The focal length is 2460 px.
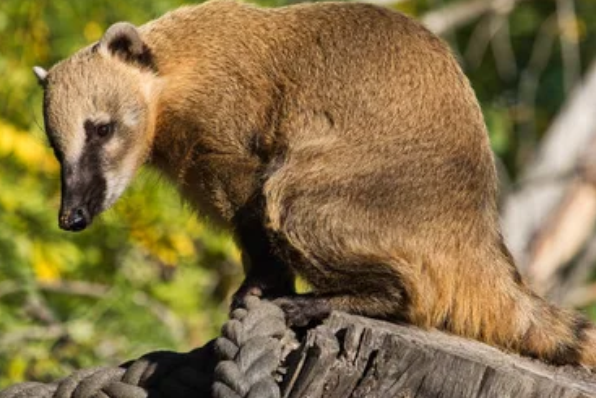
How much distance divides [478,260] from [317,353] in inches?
70.7

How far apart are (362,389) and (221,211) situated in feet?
9.16

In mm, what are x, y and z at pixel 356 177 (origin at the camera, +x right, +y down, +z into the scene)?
(179, -65, 7553)

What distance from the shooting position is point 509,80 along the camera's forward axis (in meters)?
19.1

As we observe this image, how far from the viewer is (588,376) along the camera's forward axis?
6.34 m

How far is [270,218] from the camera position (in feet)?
25.3

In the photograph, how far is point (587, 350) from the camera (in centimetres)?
692

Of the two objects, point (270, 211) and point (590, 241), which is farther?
point (590, 241)

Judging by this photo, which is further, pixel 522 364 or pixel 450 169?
pixel 450 169

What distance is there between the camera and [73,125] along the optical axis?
344 inches

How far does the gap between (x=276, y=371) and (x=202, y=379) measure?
463mm

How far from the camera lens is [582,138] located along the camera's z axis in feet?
52.7

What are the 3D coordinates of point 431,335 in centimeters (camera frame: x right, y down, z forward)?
(36, 37, 662)

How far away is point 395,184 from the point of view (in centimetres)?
753

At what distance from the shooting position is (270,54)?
8.52m

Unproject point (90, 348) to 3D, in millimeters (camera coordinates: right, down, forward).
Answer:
(-1035, 744, 12258)

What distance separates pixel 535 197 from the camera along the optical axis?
53.1 ft

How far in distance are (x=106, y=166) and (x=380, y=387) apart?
10.8 ft

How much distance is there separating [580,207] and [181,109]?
7216 millimetres

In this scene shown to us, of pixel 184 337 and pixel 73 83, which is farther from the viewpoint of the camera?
pixel 184 337

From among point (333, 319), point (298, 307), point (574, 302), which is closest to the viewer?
point (333, 319)

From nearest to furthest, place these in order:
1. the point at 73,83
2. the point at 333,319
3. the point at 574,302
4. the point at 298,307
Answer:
the point at 333,319
the point at 298,307
the point at 73,83
the point at 574,302

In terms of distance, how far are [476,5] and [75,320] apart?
4.67 meters
